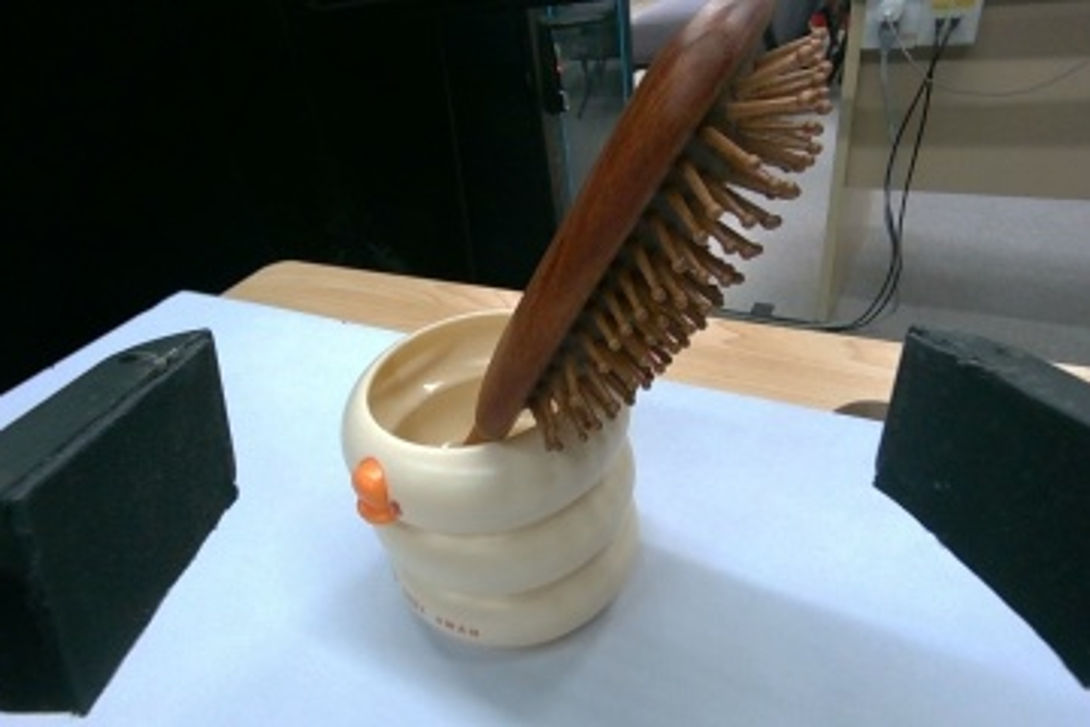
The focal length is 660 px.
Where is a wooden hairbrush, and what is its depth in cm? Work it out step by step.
Pixel: (631, 280)
Edges: (546, 440), (767, 53)
Span in the image = √((767 - 546)² + (440 - 53)²) = 446 px
Real span ≈ 10.8 cm
Distance = focal length × real span / span in the image = 660 × 10.8 / 446 = 16.0 cm
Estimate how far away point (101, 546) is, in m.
0.066
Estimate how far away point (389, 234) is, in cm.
149.9
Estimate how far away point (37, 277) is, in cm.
105.3
